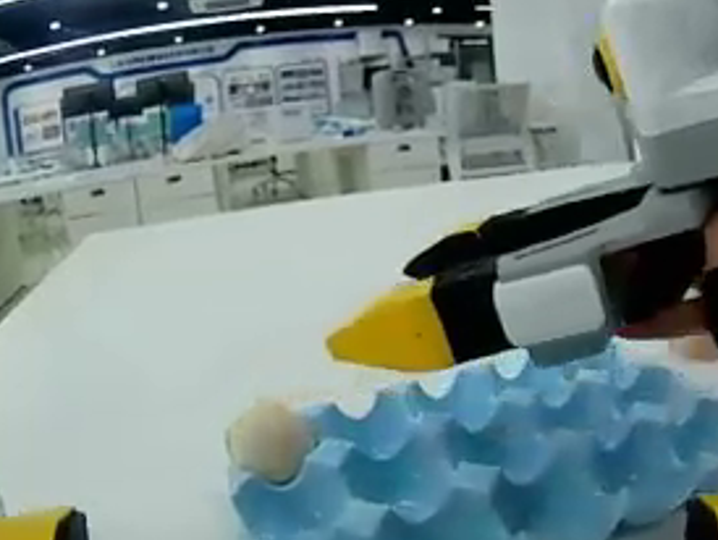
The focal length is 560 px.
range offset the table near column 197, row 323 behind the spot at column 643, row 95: 40 centimeters
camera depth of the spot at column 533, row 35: 365 centimeters
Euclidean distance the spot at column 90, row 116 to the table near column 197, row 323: 604 centimeters
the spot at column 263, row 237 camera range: 87 centimeters
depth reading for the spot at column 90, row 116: 556 centimeters
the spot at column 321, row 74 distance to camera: 614 centimeters
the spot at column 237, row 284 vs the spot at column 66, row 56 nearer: the spot at column 237, row 284
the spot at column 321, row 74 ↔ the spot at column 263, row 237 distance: 572 centimeters
